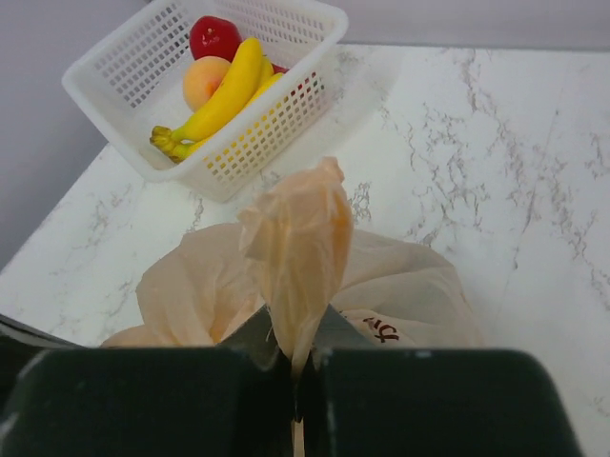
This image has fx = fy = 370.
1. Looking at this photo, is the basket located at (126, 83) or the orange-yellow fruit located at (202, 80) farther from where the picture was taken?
The basket.
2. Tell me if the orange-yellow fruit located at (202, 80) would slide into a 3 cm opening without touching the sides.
No.
